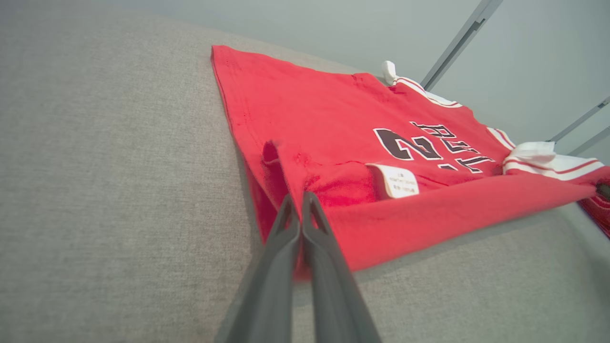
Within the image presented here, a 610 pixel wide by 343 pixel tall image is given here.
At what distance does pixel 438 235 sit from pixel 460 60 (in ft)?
2.606

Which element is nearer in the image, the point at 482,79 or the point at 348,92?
the point at 348,92

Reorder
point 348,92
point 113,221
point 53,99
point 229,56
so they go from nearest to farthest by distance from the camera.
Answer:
point 113,221 → point 53,99 → point 229,56 → point 348,92

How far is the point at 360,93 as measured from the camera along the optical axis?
297mm

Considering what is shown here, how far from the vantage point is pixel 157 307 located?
0.104 meters

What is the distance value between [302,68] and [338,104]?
6.8 cm

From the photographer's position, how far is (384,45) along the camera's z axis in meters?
0.649

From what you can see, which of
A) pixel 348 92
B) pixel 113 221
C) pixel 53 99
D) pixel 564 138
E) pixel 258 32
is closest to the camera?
pixel 113 221

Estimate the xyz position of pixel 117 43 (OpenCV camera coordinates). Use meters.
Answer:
(-0.175, -0.116, 0.214)

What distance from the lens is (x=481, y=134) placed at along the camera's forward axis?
1.074 ft

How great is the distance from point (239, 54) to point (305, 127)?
0.122 metres

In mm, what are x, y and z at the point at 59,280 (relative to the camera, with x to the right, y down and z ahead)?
(-106, 50, 97)

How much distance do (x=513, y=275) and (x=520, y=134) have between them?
118.6cm

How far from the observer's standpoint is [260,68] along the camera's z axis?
0.252m

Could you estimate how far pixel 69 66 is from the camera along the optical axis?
0.174 metres

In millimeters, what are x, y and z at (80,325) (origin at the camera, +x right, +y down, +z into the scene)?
(-92, 66, 91)

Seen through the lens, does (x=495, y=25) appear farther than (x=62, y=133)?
Yes

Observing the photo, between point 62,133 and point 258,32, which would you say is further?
point 258,32

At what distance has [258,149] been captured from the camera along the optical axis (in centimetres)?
17.2

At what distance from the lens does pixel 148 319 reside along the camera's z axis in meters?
0.101

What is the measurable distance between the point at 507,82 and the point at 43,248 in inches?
45.46

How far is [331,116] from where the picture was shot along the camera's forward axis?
0.232 metres

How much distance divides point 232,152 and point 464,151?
267 millimetres
